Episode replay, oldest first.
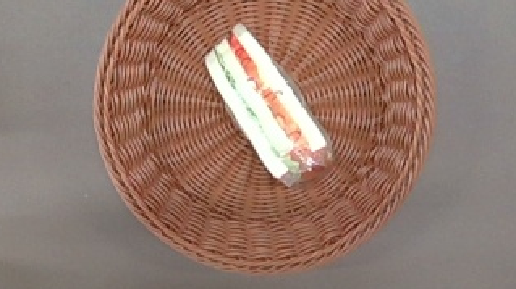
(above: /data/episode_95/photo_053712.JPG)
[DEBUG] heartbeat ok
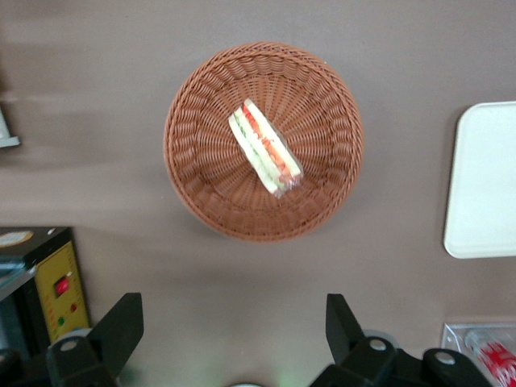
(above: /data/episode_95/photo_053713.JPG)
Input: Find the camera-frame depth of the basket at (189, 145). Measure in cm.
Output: 49.2 cm
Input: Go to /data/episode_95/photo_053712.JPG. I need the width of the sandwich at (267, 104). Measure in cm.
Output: 5.2 cm
